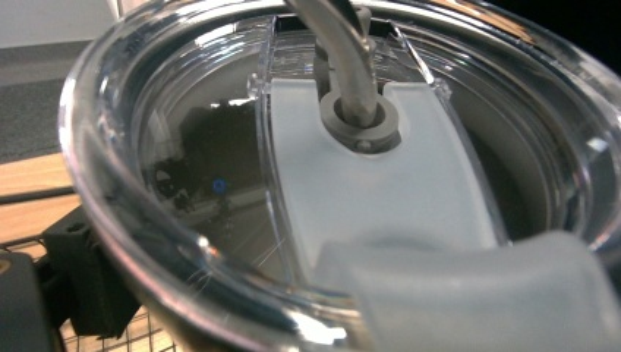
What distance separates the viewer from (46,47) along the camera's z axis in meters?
1.327

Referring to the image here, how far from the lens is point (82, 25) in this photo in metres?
1.277

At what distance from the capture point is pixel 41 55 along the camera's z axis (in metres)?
1.302

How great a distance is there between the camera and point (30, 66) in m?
1.253

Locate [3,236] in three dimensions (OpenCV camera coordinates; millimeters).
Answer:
(-234, 46, 241)

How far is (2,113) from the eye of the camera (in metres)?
1.095

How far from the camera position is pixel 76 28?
1.277m

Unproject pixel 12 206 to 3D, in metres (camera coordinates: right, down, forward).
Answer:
(-0.242, 0.024, 0.256)

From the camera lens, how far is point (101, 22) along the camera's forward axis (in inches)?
51.18

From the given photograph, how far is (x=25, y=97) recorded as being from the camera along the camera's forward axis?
3.802ft

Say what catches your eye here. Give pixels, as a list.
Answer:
- bent metal straw (344, 50)
- frosted slider (352, 176)
